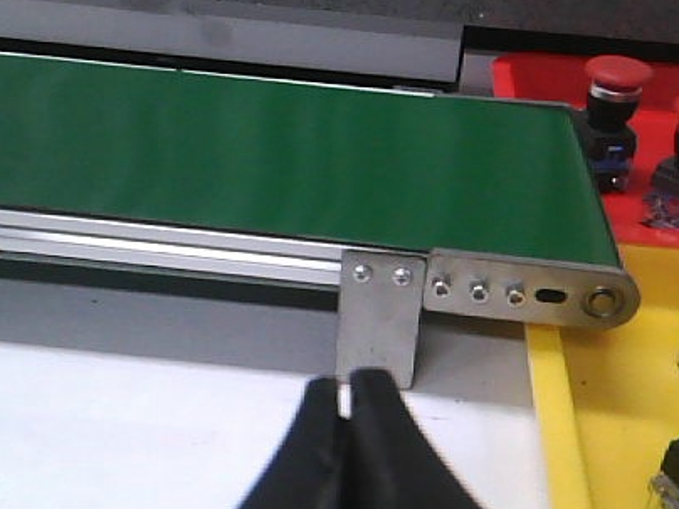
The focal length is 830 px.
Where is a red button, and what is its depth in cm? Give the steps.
Location: (621, 73)
Opposite edges: (587, 73), (652, 73)
Span in the image = 652 - 587 = 65 px
Actual span ≈ 3.7 cm
Depth = focal length · actual span / span in the image = 830 · 3.7 / 65 = 47.2 cm
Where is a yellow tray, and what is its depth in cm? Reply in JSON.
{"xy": [612, 398], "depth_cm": 35.3}
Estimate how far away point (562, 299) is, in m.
0.323
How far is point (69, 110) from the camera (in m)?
0.410
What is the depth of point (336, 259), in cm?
32.6
